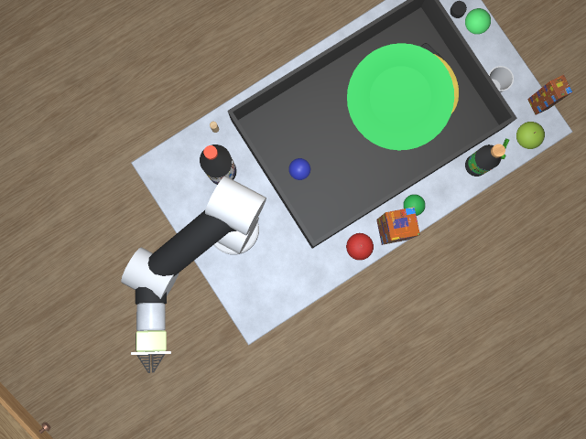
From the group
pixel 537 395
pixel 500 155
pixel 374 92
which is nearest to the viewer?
pixel 500 155

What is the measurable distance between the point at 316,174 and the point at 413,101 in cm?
31.0

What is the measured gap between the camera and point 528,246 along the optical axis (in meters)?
2.690

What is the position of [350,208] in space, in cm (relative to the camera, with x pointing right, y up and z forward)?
(14.9, 3.0, 209.2)

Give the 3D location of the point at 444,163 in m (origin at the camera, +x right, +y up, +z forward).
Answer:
(0.375, 0.139, 1.983)

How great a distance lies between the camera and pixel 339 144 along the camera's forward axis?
2106mm

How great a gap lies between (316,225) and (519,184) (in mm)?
949

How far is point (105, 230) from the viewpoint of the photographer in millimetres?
2695

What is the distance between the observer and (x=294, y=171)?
6.719 ft

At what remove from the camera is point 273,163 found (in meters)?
2.101

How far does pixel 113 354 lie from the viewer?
2.660 metres

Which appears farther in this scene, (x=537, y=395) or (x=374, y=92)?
(x=537, y=395)

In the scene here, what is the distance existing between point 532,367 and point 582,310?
0.835ft

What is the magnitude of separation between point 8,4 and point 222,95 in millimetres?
807

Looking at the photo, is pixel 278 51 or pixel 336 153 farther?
pixel 278 51

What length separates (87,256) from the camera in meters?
2.687

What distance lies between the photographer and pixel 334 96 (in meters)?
2.116
